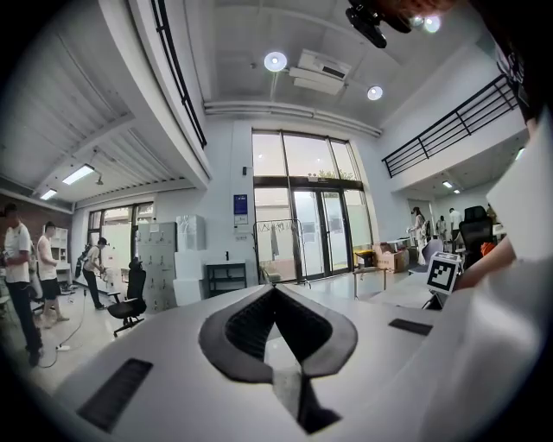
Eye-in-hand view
1. How far away from the viewer does pixel [279, 224] sit? Tell me briefly.
Close to 9.4 ft.
2. Please tell me the depth of pixel [323, 267] as seen from the camera. Tell me briefly.
Approximately 9.7 ft.
3. Compute the depth of pixel [286, 131] in camera coordinates. Tell me briefly.
Depth: 11.1 ft.
4. What is the depth value of pixel [284, 242]? Tell me briefly.
Its depth is about 9.3 ft.
